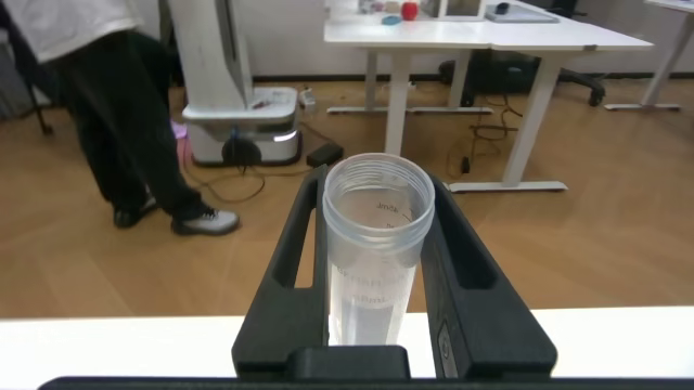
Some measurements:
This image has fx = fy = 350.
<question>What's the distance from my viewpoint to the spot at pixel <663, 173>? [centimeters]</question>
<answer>It's about 186.7 centimeters away.</answer>
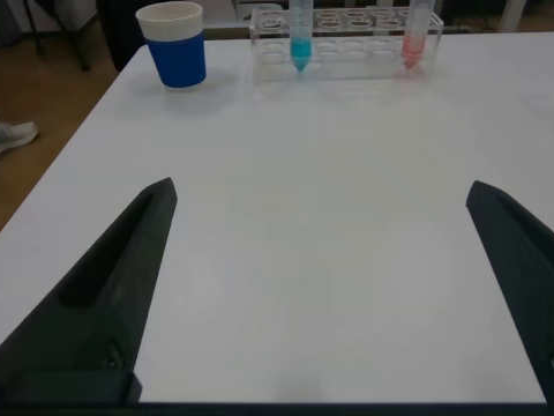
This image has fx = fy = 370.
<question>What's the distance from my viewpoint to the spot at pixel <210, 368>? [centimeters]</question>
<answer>It's about 22.7 centimeters away.</answer>
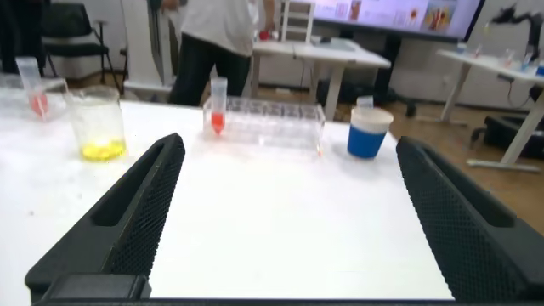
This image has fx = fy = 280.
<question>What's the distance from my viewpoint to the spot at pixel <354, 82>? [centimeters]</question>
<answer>It's about 331.8 centimeters away.</answer>
